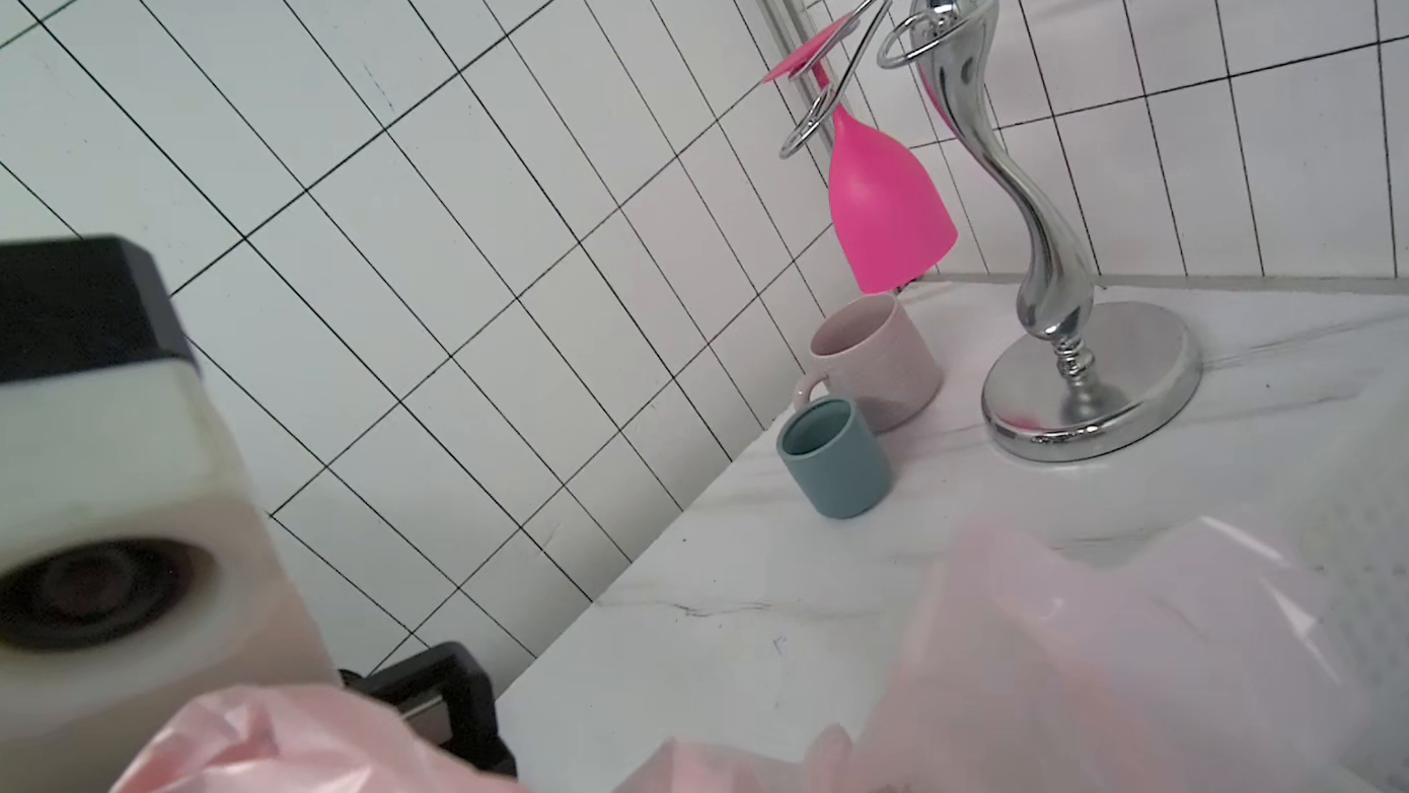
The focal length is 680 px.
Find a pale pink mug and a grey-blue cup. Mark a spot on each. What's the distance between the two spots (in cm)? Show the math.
Pale pink mug: at (873, 359), depth ≈ 59.1 cm
Grey-blue cup: at (826, 443), depth ≈ 59.1 cm
Offset in the image plane ≈ 7.9 cm
Depth offset = 59.1 − 59.1 = 0.0 cm
Total distance = √(offset in the image plane² + depth offset²) = √(7.9² + 0.0²) = 7.9 cm
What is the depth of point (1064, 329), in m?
0.481
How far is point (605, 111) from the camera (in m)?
0.665
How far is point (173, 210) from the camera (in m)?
0.519
